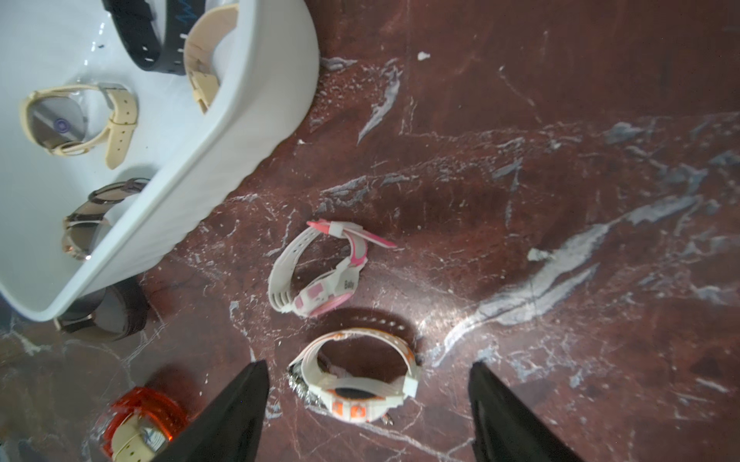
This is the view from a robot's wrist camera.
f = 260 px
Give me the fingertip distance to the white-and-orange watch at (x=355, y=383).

About 2.3 inches from the white-and-orange watch at (x=355, y=383).

